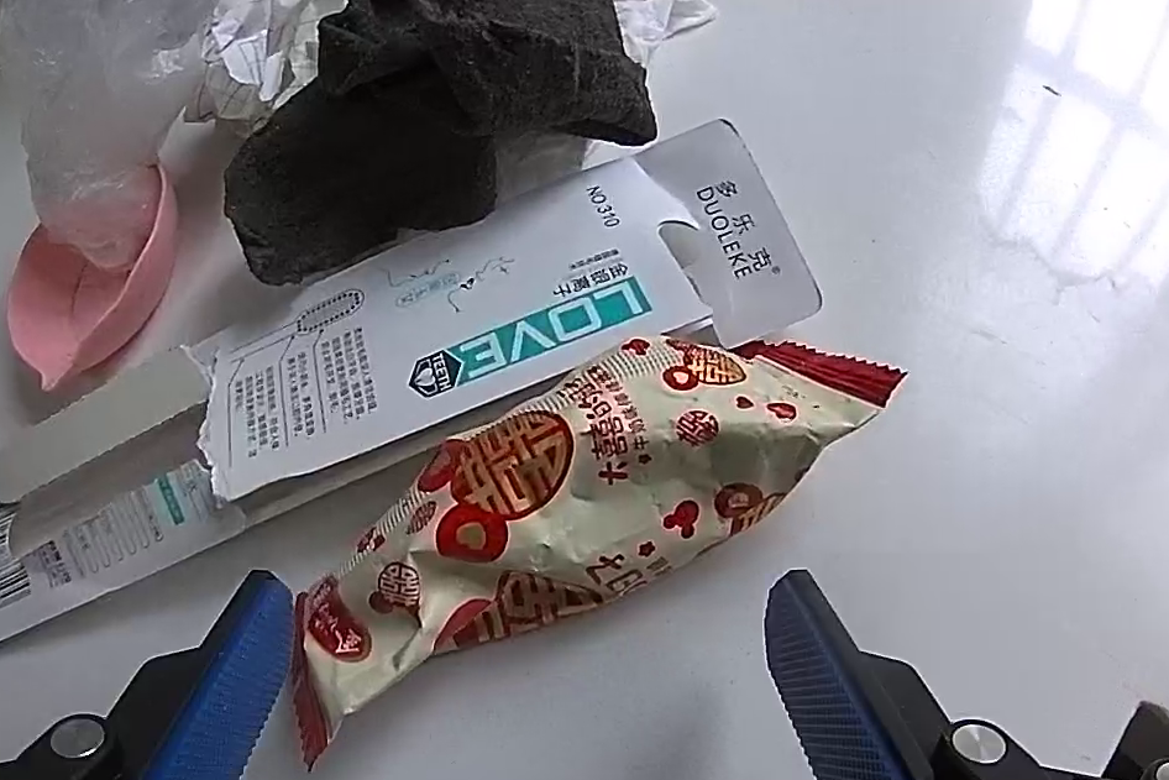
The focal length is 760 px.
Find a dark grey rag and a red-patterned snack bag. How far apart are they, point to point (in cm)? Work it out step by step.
Dark grey rag: pixel (480, 33), depth: about 13.3 cm
Red-patterned snack bag: pixel (665, 446), depth: about 12.2 cm
Gap in the image plane: about 8.4 cm
Depth gap = 13.3 - 12.2 = 1.1 cm
Total distance = sqrt(gap in the image plane^2 + depth gap^2) = sqrt(8.4^2 + 1.1^2) = 8.5 cm
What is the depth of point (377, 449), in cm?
14.9
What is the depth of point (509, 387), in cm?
14.4
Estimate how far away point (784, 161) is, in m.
0.18
